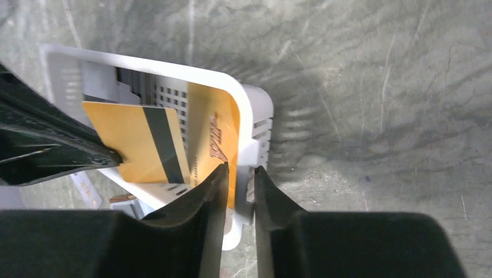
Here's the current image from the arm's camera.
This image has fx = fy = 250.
(1) Give the horizontal offset in the image from the fingertips to the white slotted basket at column 80, row 69.
Solution: left: 0.15 meters
(2) What lateral correction lines the TCP up with the orange-gold credit card at column 138, row 130?
Solution: left: 0.06 meters
(3) Along the approach vector, what's the offset from the TCP to the orange-gold credit card at column 138, row 130?
Solution: 0.02 meters
(4) What forward distance along the tool axis separates the fingertips from the white slotted basket at column 80, row 69?
Solution: 0.11 meters
